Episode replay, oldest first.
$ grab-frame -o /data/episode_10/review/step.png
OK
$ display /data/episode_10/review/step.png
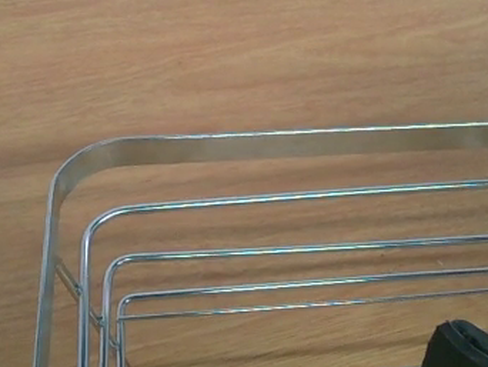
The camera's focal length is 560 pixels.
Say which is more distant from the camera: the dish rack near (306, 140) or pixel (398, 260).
pixel (398, 260)
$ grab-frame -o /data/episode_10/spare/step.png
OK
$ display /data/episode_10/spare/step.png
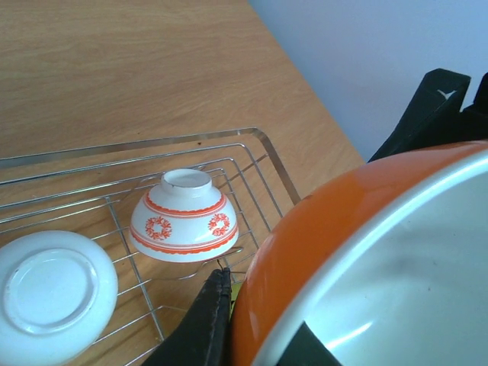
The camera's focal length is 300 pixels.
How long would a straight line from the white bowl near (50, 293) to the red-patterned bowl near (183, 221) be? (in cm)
11.1
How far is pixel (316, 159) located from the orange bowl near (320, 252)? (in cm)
60.7
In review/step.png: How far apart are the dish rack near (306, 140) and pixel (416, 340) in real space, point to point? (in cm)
13.7
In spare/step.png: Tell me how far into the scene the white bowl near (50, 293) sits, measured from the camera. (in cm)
21.4
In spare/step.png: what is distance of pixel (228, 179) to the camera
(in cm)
47.0
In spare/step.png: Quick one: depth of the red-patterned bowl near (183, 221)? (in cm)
26.6
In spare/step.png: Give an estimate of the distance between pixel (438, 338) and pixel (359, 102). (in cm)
73.3
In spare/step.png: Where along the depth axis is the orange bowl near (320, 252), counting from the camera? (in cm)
6.0
